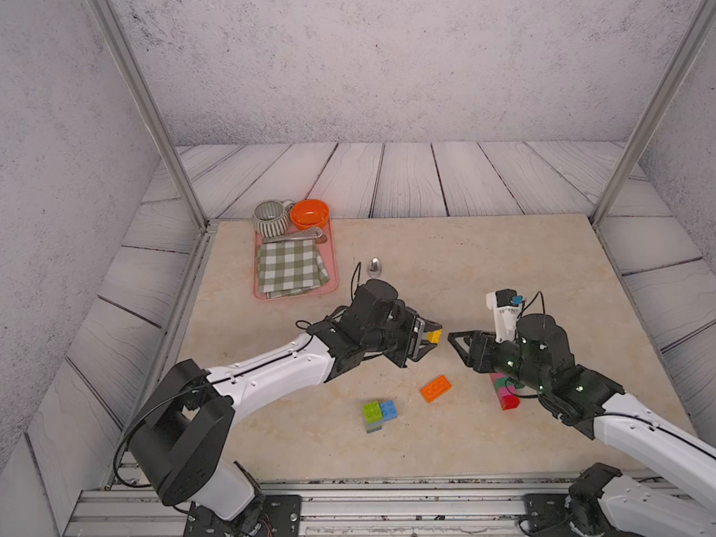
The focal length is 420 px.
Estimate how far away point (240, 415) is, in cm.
48.1
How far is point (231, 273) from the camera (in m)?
1.119
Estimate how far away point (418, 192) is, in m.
1.207
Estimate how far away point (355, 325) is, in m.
0.655
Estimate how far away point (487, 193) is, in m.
1.212
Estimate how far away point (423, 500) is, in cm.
77.7
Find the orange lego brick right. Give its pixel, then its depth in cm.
(435, 389), 90.2 cm
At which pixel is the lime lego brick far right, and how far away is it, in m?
(372, 411), 0.803 m
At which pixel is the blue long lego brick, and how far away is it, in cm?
(389, 408), 82.5 cm
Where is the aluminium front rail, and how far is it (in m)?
(470, 507), 0.769 m
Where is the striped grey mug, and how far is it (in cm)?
(269, 216), 122.7 cm
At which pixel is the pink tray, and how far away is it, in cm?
(327, 249), 115.7 cm
